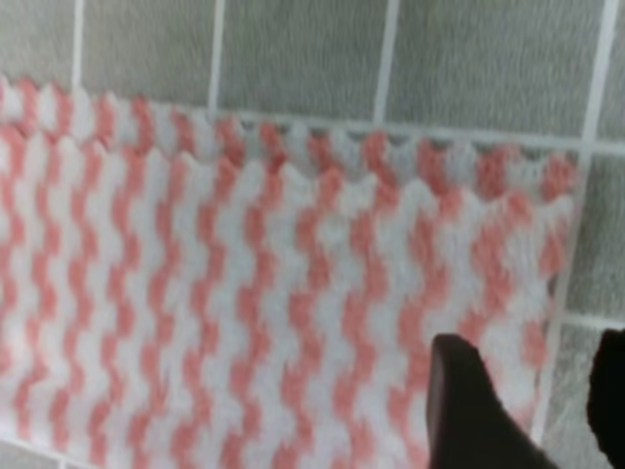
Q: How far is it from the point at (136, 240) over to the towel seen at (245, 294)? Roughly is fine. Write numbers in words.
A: four centimetres
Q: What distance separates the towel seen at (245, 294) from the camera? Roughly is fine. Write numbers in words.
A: seventeen centimetres
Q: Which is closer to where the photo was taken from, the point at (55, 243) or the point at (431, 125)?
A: the point at (431, 125)
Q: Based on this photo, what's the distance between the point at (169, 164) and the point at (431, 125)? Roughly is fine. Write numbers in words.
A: seven centimetres
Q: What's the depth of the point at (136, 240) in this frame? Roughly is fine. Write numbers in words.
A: eighteen centimetres
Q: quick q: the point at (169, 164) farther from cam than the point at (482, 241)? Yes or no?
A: yes
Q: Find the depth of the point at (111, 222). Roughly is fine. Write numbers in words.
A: eighteen centimetres
